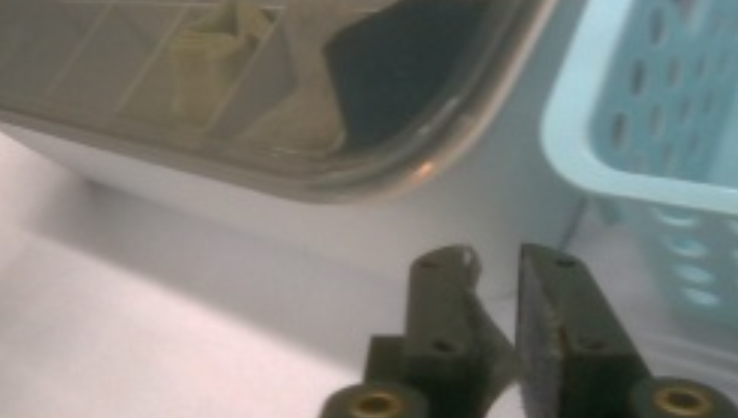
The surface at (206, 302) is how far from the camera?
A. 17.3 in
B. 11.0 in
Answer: B. 11.0 in
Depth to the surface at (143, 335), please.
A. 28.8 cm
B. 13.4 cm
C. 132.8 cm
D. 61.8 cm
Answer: A. 28.8 cm
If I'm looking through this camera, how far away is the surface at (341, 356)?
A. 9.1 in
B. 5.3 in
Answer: A. 9.1 in
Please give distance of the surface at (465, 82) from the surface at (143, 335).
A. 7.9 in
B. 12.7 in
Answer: A. 7.9 in
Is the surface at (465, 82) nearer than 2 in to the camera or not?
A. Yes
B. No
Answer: B. No
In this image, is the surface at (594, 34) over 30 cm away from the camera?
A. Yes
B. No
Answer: B. No
